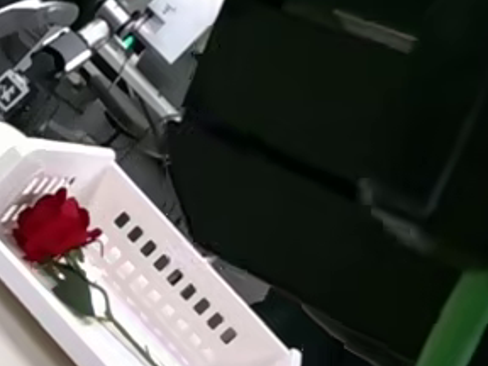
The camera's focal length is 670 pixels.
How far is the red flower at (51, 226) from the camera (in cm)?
69.6
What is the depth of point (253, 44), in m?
0.116
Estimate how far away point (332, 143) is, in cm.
11.0
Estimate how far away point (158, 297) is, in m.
0.849
